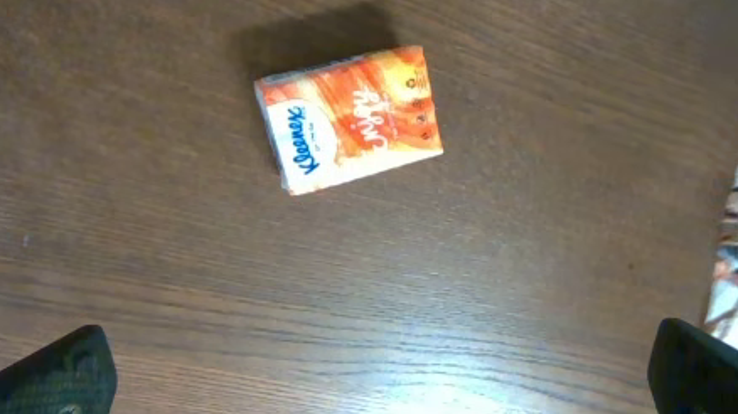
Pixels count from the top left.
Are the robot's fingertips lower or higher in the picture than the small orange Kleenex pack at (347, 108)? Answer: lower
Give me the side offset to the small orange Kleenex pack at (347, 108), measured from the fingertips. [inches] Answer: 0.6in to the left
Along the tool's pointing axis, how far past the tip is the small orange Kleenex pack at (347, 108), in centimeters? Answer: 15.5cm
